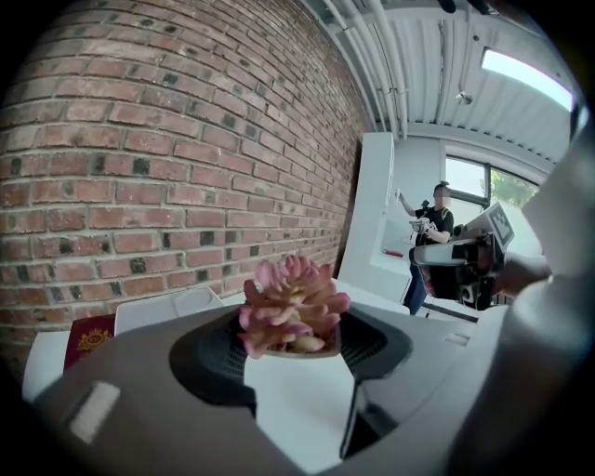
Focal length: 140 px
How much depth separates pixel column 246, row 324 from pixel column 351, row 286?
Answer:
Along the optical axis, pixel column 351, row 286 is offset behind pixel column 246, row 324 by 24.5 in.
Say the depth of pixel column 283, row 314.
Answer:
The range from the camera to pixel column 283, row 314 is 2.8 in.
Quick one: pixel column 339, row 288 nearer the lens than pixel column 259, row 124? (Y/N)
Answer:
N.
